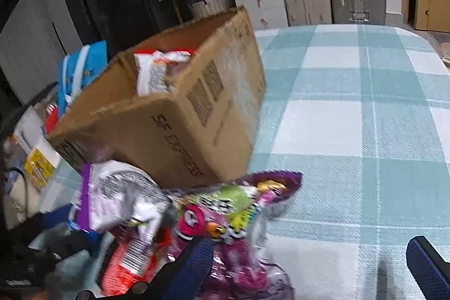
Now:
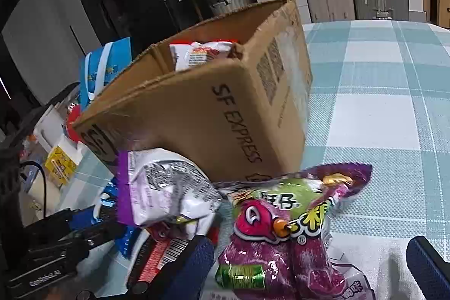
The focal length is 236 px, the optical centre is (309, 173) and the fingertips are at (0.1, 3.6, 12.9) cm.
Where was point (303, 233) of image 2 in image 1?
[230, 234]
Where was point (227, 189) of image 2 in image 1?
[173, 195]
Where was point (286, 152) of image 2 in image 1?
[225, 163]
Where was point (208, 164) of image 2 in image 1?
[157, 173]
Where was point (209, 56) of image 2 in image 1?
[168, 68]
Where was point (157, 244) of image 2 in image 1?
[119, 244]
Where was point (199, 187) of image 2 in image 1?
[148, 193]
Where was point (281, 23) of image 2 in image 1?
[222, 41]
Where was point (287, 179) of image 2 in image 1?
[225, 186]
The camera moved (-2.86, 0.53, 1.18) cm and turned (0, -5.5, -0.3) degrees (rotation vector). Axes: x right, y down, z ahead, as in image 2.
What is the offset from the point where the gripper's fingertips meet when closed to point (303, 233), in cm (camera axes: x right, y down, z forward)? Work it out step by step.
Same point in image 1: (230, 234)
Lens distortion: too large to triangulate
Depth ≈ 11.1 cm
Right of the camera = (x − centre x) × depth / focal length = (303 − 309) × 11.1 / 236 = -0.3 cm
Down from the camera = (y − centre y) × depth / focal length = (233 − 173) × 11.1 / 236 = 2.8 cm
Offset = (right, down, depth) − fingertips = (-0.3, 2.8, 11.1) − (0.1, 3.6, 12.9) = (-0.4, -0.8, -1.8) cm
Would closing now pinch that exact spot? maybe
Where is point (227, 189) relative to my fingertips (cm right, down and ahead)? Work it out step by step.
Same point in image 1: (173, 195)
Lens distortion: too large to triangulate
Depth ≈ 14.6 cm
Right of the camera ≈ -5.4 cm
Down from the camera ≈ 1.1 cm
Offset = (right, down, depth) − fingertips = (-5.4, 1.1, 14.6) − (0.1, 3.6, 12.9) = (-5.5, -2.5, 1.7) cm
Would closing now pinch that exact spot? no
